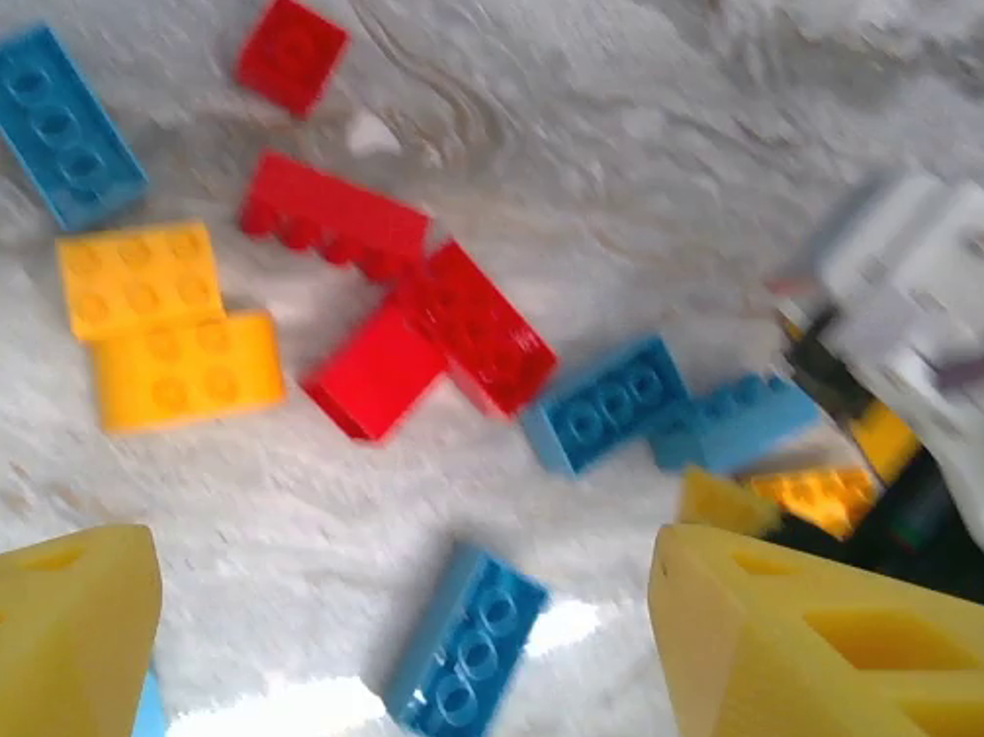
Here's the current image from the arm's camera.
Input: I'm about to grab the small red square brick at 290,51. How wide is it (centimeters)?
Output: 3.1 centimeters
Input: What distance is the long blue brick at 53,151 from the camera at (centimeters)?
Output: 24.6 centimeters
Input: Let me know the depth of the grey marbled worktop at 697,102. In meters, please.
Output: 0.364 meters
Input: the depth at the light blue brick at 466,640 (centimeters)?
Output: 26.4 centimeters
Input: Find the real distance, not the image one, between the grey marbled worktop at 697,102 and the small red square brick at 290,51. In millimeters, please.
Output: 200 millimeters
